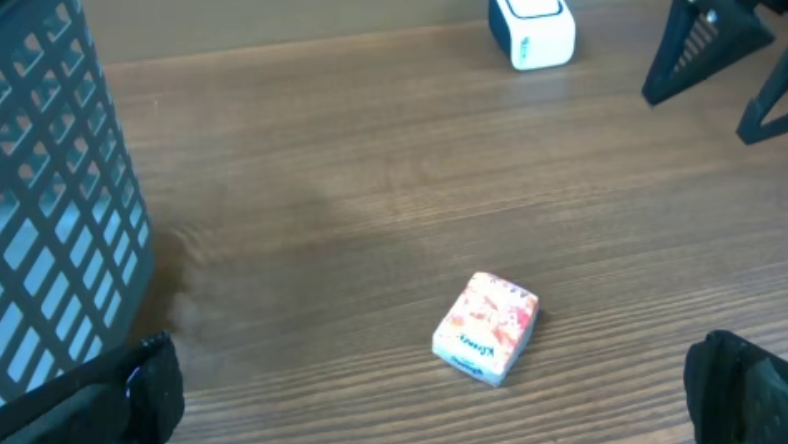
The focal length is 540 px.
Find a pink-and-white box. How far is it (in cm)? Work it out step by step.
Position in the image: (482, 333)
Edge pixels: (460, 369), (516, 284)
Size in the image = sqrt((516 - 460)**2 + (369 - 284)**2) = 102 px
Real size ~ 7.8 cm
Distance from the camera = focal length * real size / size in the image = 540 * 7.8 / 102 = 41.3 cm
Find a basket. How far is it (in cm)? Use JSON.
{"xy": [29, 217], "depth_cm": 27.7}
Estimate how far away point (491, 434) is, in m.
0.364
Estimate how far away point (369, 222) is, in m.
0.510
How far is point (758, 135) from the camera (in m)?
0.362
